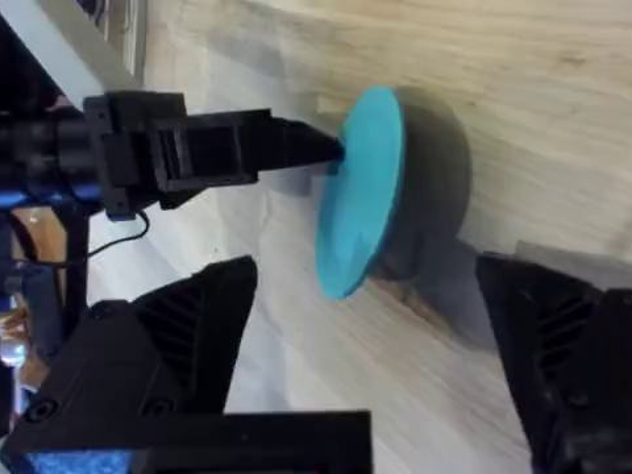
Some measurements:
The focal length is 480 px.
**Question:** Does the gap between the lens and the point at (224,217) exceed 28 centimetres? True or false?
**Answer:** true

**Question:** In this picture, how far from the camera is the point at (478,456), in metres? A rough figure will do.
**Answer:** Depth: 0.24 metres.

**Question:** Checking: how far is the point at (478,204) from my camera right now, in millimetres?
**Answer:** 228 millimetres or so.

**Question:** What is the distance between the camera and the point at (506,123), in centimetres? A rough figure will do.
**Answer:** Estimated at 21 centimetres.

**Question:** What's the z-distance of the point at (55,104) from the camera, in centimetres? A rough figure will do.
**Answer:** Looks like 30 centimetres.

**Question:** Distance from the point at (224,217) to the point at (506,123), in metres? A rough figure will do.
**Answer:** roughly 0.28 metres

